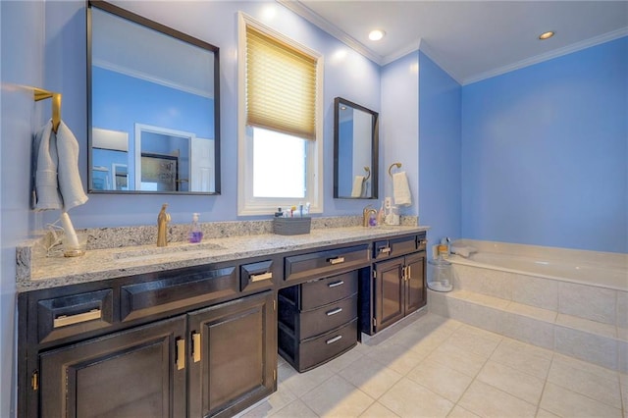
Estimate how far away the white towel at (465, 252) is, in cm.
295.1
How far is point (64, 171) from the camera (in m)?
0.966
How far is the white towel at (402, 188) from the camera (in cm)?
259.2
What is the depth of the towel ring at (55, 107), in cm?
96.7
